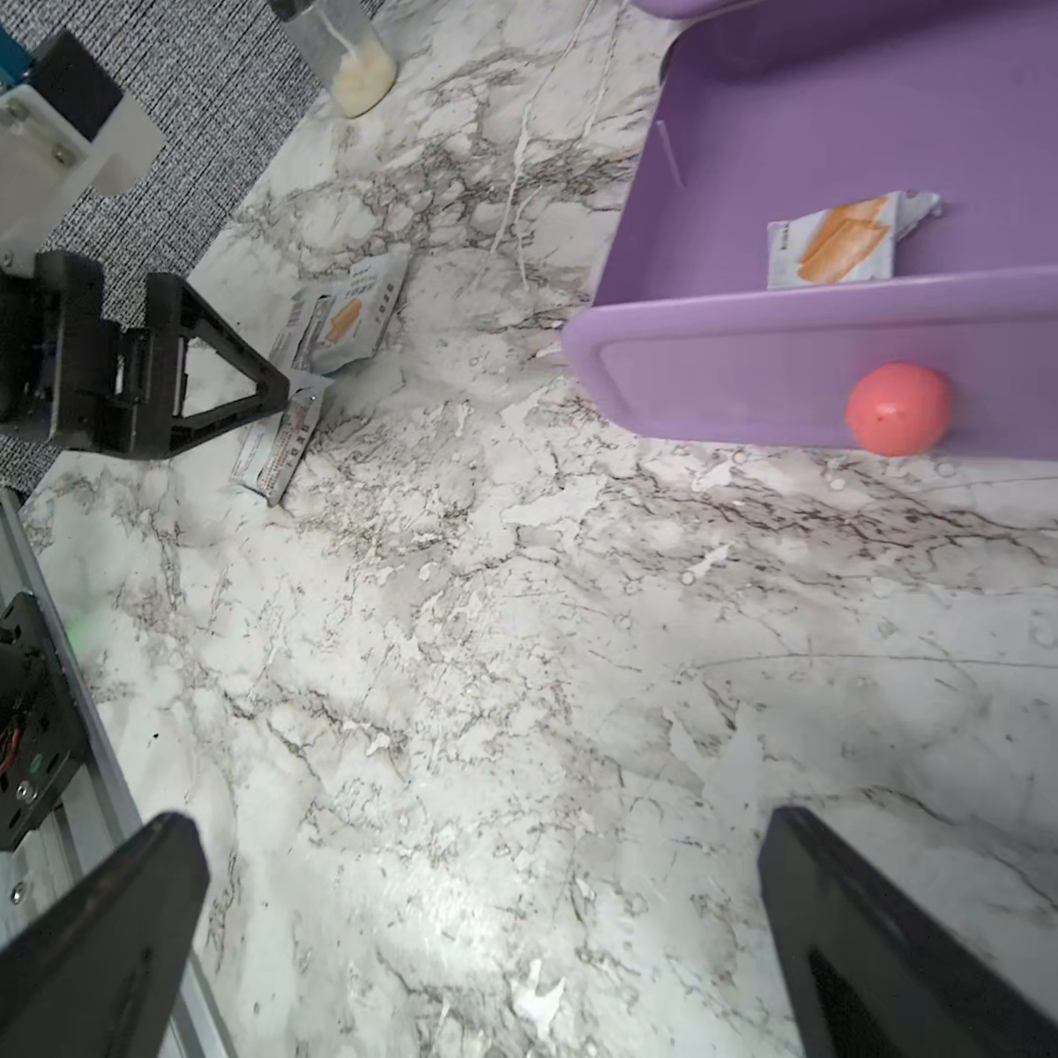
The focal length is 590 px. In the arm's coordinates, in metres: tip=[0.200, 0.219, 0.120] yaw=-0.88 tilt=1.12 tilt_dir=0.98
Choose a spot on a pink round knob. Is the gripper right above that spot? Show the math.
Pink round knob: pixel (904, 398)
Where the gripper would land: (670, 887)
Error right in the image ≈ 0.091 m
Error up in the image ≈ 0.099 m
Image right, in the arm's axes = (cos(yaw), sin(yaw)) = (cos(-0.88), sin(-0.88)) = (0.637, -0.771)
Image up, in the arm's axes = (-sin(yaw), cos(yaw)) = (0.771, 0.637)
Move = error right × image right + error up × image up = 0.091 × (0.637, -0.771) + 0.099 × (0.771, 0.637) = (0.134, -0.007) m
Goal = tip + move = (0.200, 0.219) + (0.134, -0.007) = (0.334, 0.212) m
Length of the move = √(0.134² + (-0.007)²) = 0.134 m
Lined up (within 0.02 m)? 0.134 ≥ 0.02, so no
